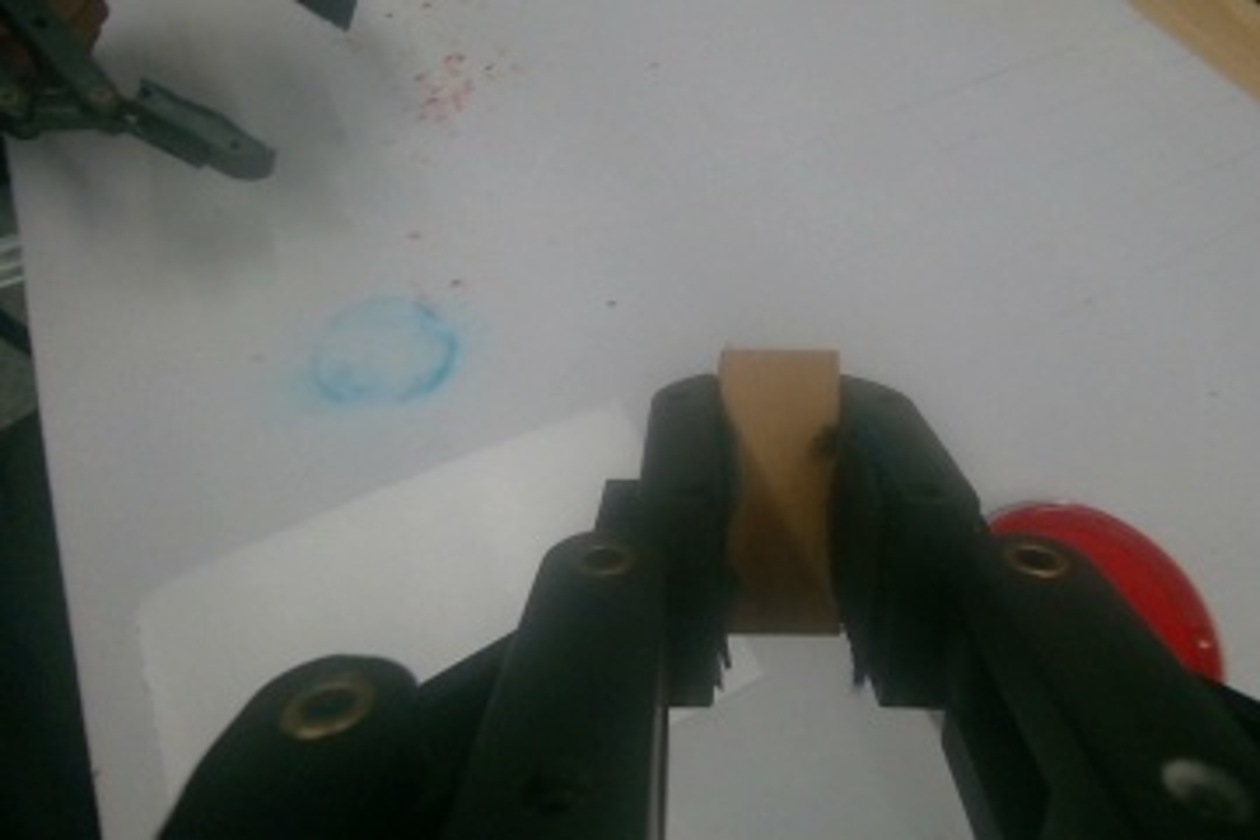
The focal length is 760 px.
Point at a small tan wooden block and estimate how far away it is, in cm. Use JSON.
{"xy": [778, 481], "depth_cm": 9.8}
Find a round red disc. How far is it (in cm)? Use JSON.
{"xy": [1149, 586], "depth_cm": 21.7}
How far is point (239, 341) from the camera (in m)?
0.261
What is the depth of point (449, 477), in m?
0.237
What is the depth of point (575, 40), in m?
0.346
